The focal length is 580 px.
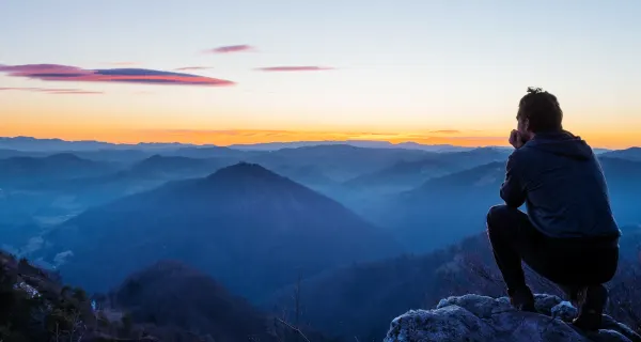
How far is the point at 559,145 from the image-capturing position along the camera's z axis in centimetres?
472

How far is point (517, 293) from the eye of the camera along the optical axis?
5.32 metres

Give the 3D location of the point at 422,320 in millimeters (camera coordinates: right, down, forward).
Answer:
(882, 1289, 4996)

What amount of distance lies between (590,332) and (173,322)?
72.4m

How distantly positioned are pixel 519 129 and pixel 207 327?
7644 centimetres

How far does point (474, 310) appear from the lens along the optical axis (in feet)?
17.9

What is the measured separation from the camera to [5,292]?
1201 cm

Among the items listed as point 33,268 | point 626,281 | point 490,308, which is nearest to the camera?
point 490,308

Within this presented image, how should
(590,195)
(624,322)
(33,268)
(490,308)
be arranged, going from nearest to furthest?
(590,195)
(490,308)
(624,322)
(33,268)

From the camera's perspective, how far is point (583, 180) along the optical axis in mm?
4586

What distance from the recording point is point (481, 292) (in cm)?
1088

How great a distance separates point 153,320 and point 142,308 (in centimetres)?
1080

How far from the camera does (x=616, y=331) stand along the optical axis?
521cm

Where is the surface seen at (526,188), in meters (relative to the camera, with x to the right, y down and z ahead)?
(1.72, 0.15, 4.83)

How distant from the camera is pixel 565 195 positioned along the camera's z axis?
459cm

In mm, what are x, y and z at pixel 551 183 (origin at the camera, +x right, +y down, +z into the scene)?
(1855, 99, 4633)

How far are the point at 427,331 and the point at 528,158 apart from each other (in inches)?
65.9

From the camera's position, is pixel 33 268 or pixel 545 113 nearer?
pixel 545 113

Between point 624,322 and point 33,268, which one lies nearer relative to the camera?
point 624,322

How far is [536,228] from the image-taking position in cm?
494

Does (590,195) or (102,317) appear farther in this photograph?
(102,317)

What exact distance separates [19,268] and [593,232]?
17995 mm

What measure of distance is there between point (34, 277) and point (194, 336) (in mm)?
36731
